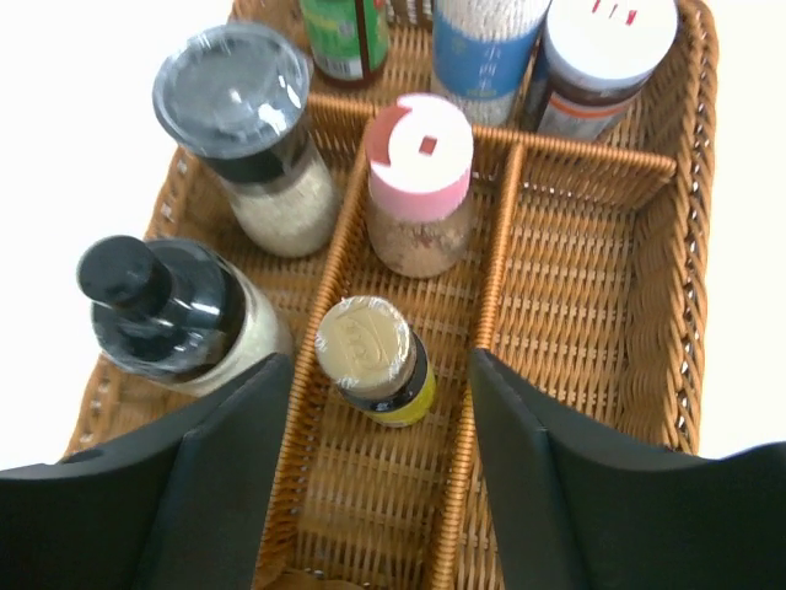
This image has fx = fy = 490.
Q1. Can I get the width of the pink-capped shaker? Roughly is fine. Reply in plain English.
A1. Maybe 2 inches.

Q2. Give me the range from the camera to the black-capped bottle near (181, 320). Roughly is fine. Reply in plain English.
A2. About 7 inches.

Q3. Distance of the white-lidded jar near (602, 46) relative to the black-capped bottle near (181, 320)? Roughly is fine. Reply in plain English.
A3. I'd say 9 inches.

